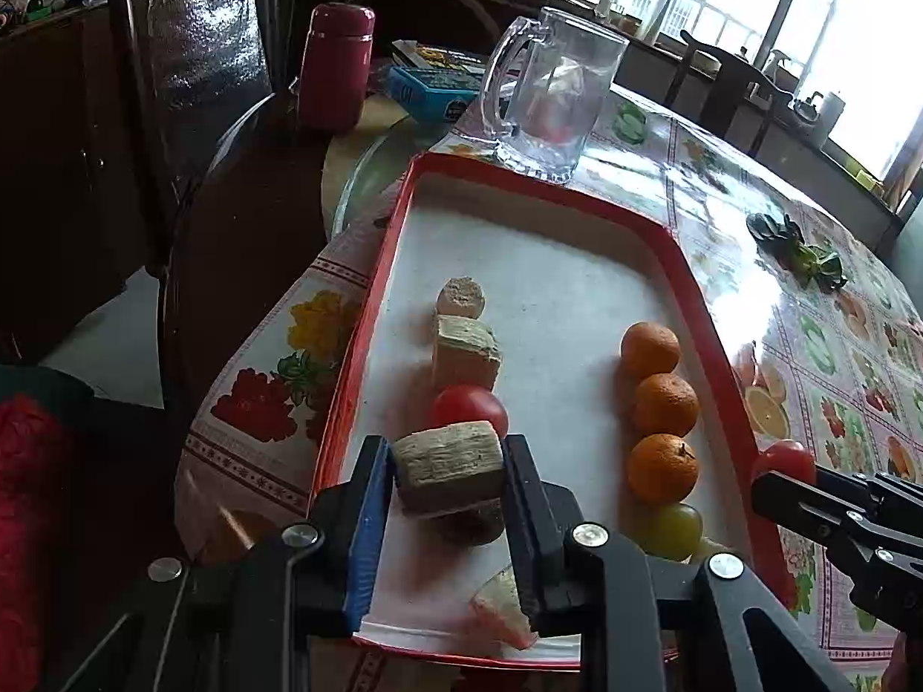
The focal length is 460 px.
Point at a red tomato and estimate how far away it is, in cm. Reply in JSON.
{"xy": [459, 405], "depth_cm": 17.5}
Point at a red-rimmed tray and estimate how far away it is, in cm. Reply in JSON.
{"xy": [566, 267], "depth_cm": 30.2}
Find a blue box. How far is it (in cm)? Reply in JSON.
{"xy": [430, 93], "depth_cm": 40.7}
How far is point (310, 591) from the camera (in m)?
0.069
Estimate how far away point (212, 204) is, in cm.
31.7
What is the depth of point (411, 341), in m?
0.227
